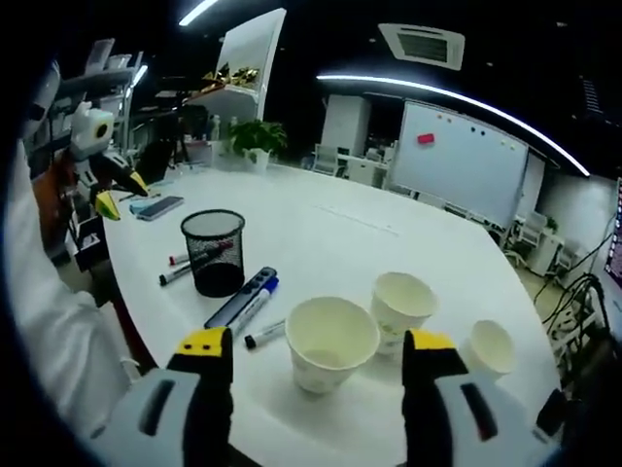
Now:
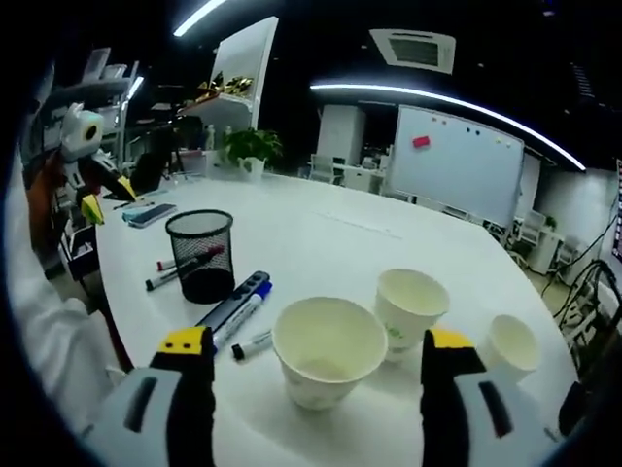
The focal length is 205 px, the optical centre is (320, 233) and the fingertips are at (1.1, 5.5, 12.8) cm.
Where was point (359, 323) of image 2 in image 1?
[356, 320]
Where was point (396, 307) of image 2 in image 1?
[389, 308]
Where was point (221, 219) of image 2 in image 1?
[233, 220]
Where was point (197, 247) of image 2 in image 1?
[209, 244]
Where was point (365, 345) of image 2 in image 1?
[361, 339]
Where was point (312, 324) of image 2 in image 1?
[317, 320]
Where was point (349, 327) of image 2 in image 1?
[348, 323]
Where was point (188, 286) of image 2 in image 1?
[200, 280]
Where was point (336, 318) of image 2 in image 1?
[338, 315]
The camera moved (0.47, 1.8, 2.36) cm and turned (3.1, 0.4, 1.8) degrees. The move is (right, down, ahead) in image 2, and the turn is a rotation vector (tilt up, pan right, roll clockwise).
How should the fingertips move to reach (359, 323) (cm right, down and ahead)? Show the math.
In image 1: (356, 320)
Lens distortion: small
Corrected for the turn = (356, 320) rotated by (-3.1, -0.4, -1.8) degrees = (358, 332)
Shift in y = 332 − 323 = 9 px, too small to triangulate
Depth by eye ≈ 14.4 cm
Right of the camera ≈ 2.9 cm
Down from the camera ≈ 6.8 cm
Offset = (right, down, depth) − fingertips = (2.9, 6.8, 14.4) − (1.1, 5.5, 12.8) = (1.8, 1.3, 1.6) cm
Between the fingers? no
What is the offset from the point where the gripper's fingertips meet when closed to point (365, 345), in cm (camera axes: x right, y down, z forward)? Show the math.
In image 1: (361, 339)
Lens distortion: too large to triangulate
Depth by eye ≈ 13.4 cm
Right of the camera ≈ 3.4 cm
Down from the camera ≈ 8.3 cm
Offset = (right, down, depth) − fingertips = (3.4, 8.3, 13.4) − (1.1, 5.5, 12.8) = (2.3, 2.8, 0.6) cm
Between the fingers? no
